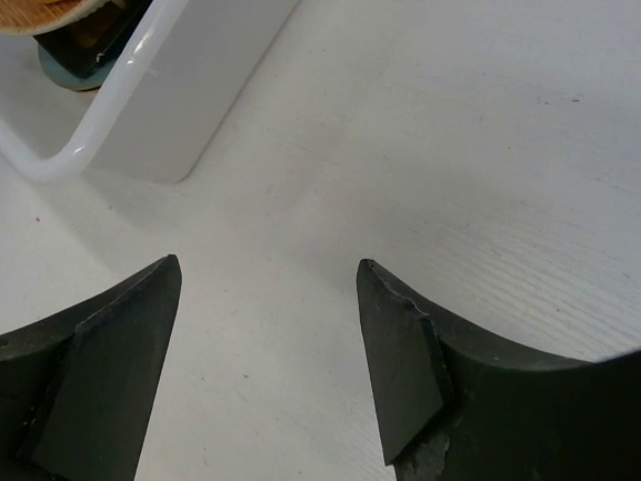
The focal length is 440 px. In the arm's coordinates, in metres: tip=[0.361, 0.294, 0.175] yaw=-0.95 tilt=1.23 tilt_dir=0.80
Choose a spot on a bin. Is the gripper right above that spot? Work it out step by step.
Bin: at (209, 47)
Spot straight below the gripper: (380, 311)
Offset right in the image ≈ -0.087 m
Offset up in the image ≈ 0.174 m
Image right, in the arm's axes = (cos(yaw), sin(yaw)) = (cos(-0.95), sin(-0.95)) = (0.582, -0.813)
Image up, in the arm's axes = (-sin(yaw), cos(yaw)) = (0.813, 0.582)
Move = offset right × image right + offset up × image up = -0.087 × (0.582, -0.813) + 0.174 × (0.813, 0.582) = (0.091, 0.172) m
New position = tip + move = (0.361, 0.294) + (0.091, 0.172) = (0.452, 0.466) m
Distance to move = √(0.091² + 0.172²) = 0.195 m
Lined up (within 0.02 m)? 0.195 ≥ 0.02, so no
